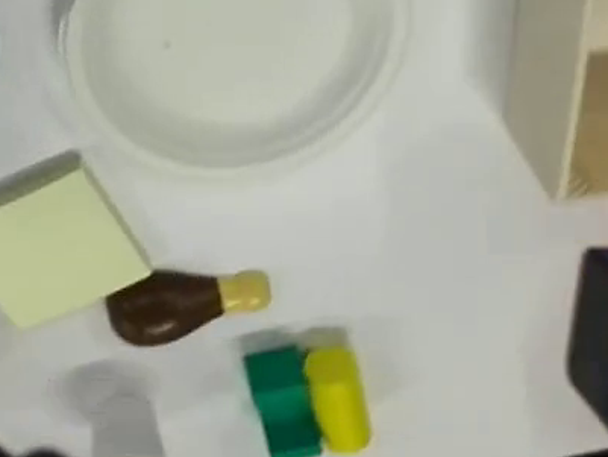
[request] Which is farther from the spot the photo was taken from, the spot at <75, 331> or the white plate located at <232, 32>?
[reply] The spot at <75, 331>
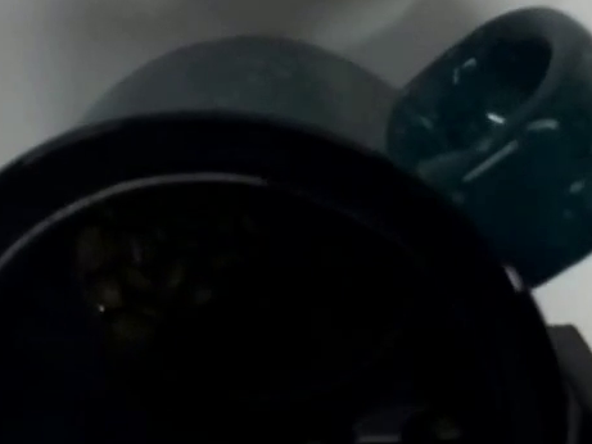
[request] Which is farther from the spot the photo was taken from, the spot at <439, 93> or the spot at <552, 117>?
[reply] The spot at <439, 93>
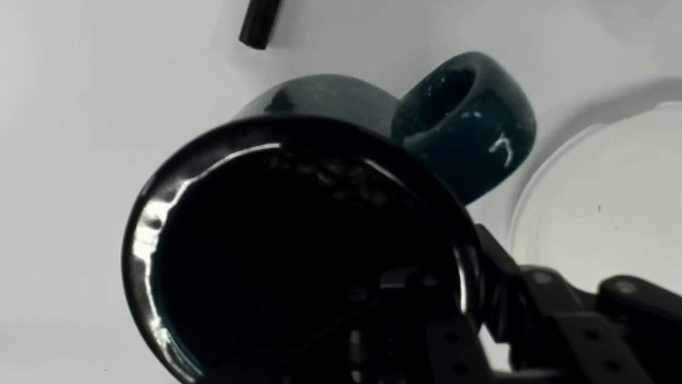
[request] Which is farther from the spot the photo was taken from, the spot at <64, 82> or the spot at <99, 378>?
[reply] The spot at <99, 378>
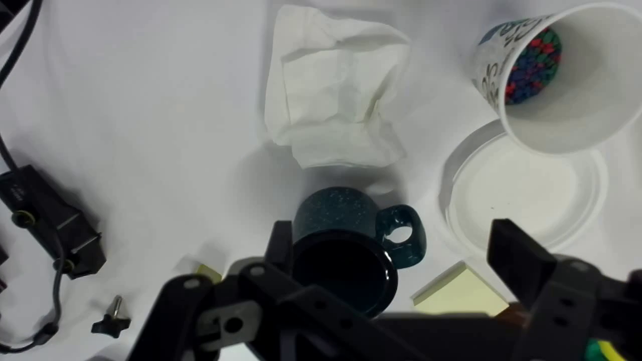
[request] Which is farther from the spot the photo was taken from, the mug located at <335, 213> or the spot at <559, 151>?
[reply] The mug located at <335, 213>
